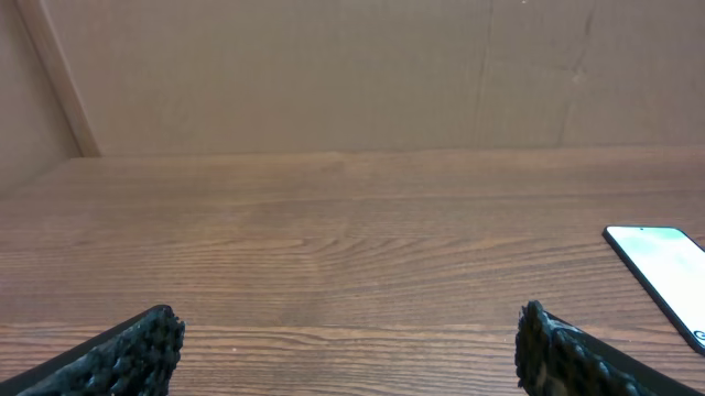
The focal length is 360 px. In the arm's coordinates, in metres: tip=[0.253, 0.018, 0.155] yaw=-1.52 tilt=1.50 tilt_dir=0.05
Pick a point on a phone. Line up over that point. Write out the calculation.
Phone: at (662, 256)
Where the gripper would land: below the picture
Offset right in the picture ≈ 0.297 m
Offset up in the picture ≈ 0.204 m
Picture right, in the arm's axes = (cos(yaw), sin(yaw)) = (cos(-1.52), sin(-1.52)) = (0.051, -0.999)
Picture up, in the arm's axes = (-sin(yaw), cos(yaw)) = (0.999, 0.051)
Move = offset right × picture right + offset up × picture up = 0.297 × (0.051, -0.999) + 0.204 × (0.999, 0.051) = (0.219, -0.286) m
Target = tip + move = (0.253, 0.018) + (0.219, -0.286) = (0.472, -0.268) m
Distance to move = √(0.219² + (-0.286)²) = 0.360 m
Lined up to begin with (within 0.02 m)? 0.360 ≥ 0.02, so no
